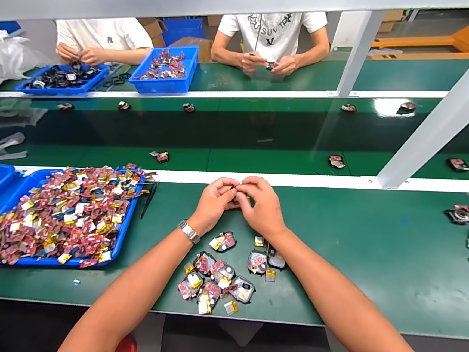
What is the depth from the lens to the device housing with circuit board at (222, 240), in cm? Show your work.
Edges: (211, 247), (232, 233)
Actual size across the view ≈ 5.8 cm
Size in pixels = √((232 − 211)² + (247 − 233)²) = 25 px
Focal length ≈ 200 px
Distance = focal length × actual size ÷ size in pixels = 200 × 5.8 ÷ 25 = 46.4 cm
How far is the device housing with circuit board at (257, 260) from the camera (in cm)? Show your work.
Edges: (255, 249), (256, 274)
Actual size across the view ≈ 5.1 cm
Size in pixels = √((256 − 255)² + (274 − 249)²) = 25 px
Distance = focal length × actual size ÷ size in pixels = 200 × 5.1 ÷ 25 = 40.8 cm
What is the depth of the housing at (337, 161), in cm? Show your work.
Edges: (328, 161), (343, 161)
Actual size across the view ≈ 4.3 cm
Size in pixels = 343 − 328 = 15 px
Distance = focal length × actual size ÷ size in pixels = 200 × 4.3 ÷ 15 = 57.3 cm
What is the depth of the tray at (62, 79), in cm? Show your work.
Edges: (20, 83), (104, 79)
Actual size across the view ≈ 39.8 cm
Size in pixels = √((104 − 20)² + (83 − 79)²) = 84 px
Distance = focal length × actual size ÷ size in pixels = 200 × 39.8 ÷ 84 = 94.8 cm
